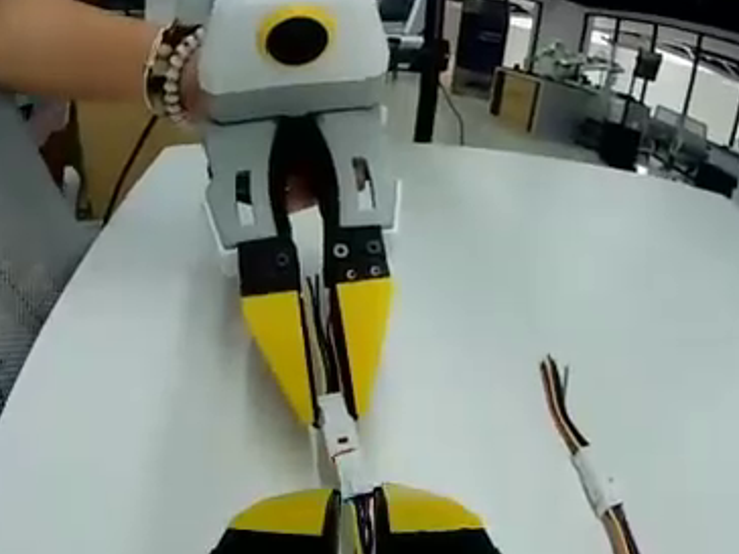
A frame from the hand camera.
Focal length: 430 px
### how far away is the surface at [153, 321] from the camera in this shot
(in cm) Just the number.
22.2

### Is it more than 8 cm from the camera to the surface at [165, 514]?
Yes.

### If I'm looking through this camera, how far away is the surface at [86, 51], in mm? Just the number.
216

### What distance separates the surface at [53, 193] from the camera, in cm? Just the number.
26.3

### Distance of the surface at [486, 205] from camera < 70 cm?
Yes.

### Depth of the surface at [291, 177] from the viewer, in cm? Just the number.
19.7

